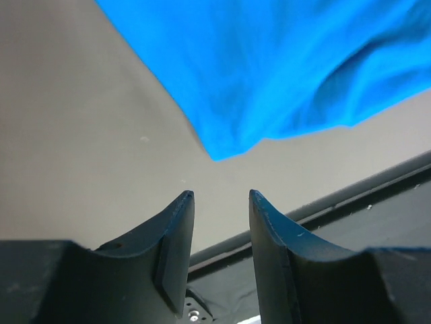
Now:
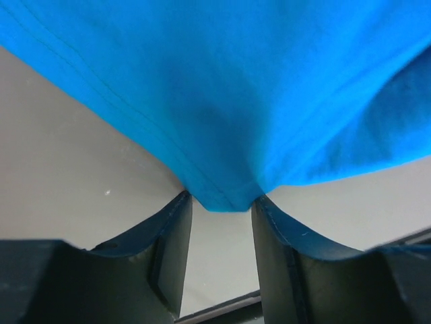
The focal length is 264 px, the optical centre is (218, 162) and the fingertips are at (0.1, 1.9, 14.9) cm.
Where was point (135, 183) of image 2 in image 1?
[166, 133]
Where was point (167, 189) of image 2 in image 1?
[187, 139]
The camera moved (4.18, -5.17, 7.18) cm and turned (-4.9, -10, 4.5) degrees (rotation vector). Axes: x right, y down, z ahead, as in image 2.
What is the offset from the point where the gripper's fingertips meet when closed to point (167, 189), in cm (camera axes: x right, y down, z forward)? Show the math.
Same point in image 1: (187, 139)
Lens distortion: small
Corrected for the turn = (187, 139) rotated by (4.9, 10, -4.5) degrees = (231, 117)
Parallax in y = 117 - 189 = -72 px
Pixels from centre = 117 - 162 = -45 px
Depth = (focal length * move down - pixels from centre * move ahead) / parallax = (264 * (-5.17) - (-45) * 7.18) / (-72) = (-1364.88 - (-323.1)) / (-72) = -1041.78 / (-72) = 14.5 cm
Right of the camera = (x - centre x) * depth / focal length = (167 - 218) * 14.5 / 264 = -2.8 cm
Down from the camera = (y - centre y) * depth / focal length = (189 - 162) * 14.5 / 264 = 1.5 cm
From the fingertips = (right, down, depth) - fingertips = (-2.8, 1.5, 14.5) - (0.1, 1.9, 14.9) = (-2.9, -0.4, -0.4) cm
Would closing now pinch that exact spot? maybe
